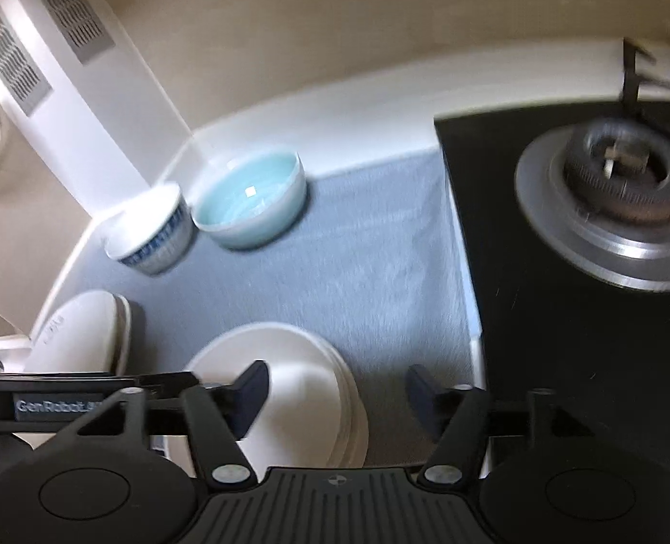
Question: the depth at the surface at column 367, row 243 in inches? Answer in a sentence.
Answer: The estimated depth of the surface at column 367, row 243 from the camera is 12.1 in.

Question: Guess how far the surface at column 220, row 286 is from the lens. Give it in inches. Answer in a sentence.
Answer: The depth of the surface at column 220, row 286 is 13.6 in.

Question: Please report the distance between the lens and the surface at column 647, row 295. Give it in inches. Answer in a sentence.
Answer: Measured from the camera, the surface at column 647, row 295 is 7.1 in away.

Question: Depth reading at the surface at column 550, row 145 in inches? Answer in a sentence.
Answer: Looking through the camera, the surface at column 550, row 145 is about 11.7 in away.

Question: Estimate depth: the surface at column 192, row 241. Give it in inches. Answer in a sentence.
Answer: The surface at column 192, row 241 lies at roughly 16.6 in from the camera.

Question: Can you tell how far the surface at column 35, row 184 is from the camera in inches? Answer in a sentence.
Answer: The surface at column 35, row 184 has a depth from the camera of 15.2 in.

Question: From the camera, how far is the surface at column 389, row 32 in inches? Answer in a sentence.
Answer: Relative to the camera, the surface at column 389, row 32 sits at a depth of 15.7 in.

